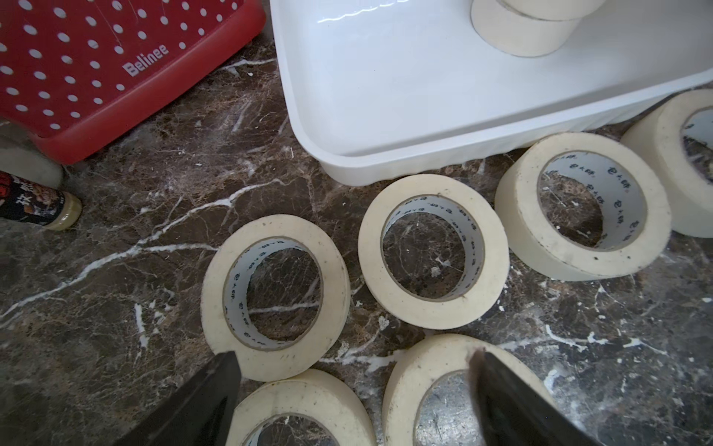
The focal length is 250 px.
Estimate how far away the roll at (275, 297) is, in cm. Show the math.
Real size ≈ 11.6 cm
Edges: (218, 250), (332, 344)
Size in the image = √((332 - 218)² + (344 - 250)²) = 148 px
Distance from the camera = focal length × real size / size in the image = 250 × 11.6 / 148 = 19.6 cm
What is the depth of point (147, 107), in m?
0.270
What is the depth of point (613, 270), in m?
0.182
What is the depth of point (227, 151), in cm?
27.4
